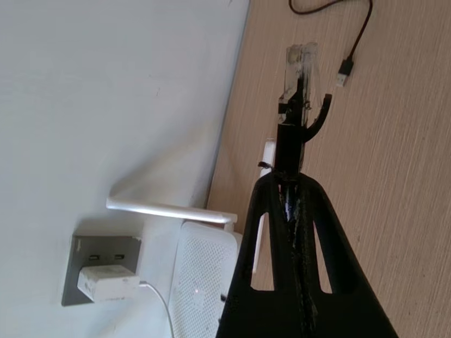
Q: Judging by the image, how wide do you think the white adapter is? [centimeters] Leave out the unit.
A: 4.3
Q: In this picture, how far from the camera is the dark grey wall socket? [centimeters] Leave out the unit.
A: 41.2
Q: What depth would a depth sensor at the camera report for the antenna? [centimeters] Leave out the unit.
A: 44.3
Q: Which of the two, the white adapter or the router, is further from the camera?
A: router
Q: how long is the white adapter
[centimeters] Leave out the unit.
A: 7.0
